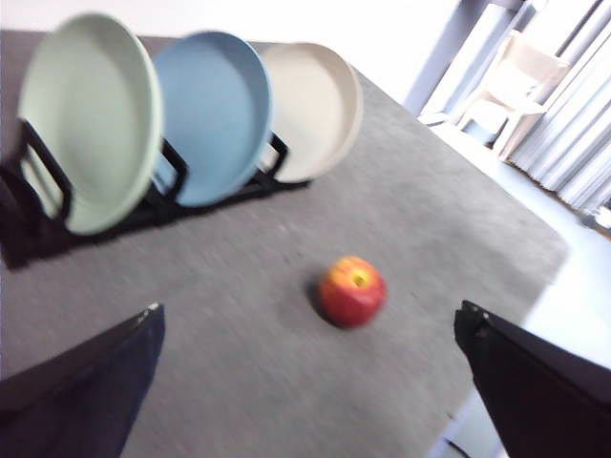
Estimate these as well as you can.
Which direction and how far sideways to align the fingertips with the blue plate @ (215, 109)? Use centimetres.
To line the gripper up with the blue plate @ (215, 109), it needs to move 11.6 centimetres left.
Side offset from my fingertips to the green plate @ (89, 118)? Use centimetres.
Laterally, the green plate @ (89, 118) lies away from the gripper tips by 22.6 centimetres left.
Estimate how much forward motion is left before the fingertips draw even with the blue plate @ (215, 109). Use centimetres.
Along where the gripper points, the separation between its tips and the blue plate @ (215, 109) is 41.9 centimetres.
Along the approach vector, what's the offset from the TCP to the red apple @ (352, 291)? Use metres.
To be level with the red apple @ (352, 291), the gripper must still advance 0.292 metres.
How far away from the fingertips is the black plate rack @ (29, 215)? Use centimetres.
The separation between the fingertips and the black plate rack @ (29, 215) measures 39.1 centimetres.
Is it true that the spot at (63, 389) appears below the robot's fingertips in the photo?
Yes.
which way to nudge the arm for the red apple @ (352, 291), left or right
To center on the red apple @ (352, 291), the arm must translate right.
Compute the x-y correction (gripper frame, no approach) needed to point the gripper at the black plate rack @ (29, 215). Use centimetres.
The sideways and vertical offset from the gripper's axis to the black plate rack @ (29, 215) is 26.9 centimetres left and 6.0 centimetres down.
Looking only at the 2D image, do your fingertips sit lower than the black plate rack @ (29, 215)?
Yes.
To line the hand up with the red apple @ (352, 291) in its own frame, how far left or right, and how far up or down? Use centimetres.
In the gripper's own frame, pointing the fingers straight at the red apple @ (352, 291) calls for a shift of 4.3 centimetres right and 15.1 centimetres down.
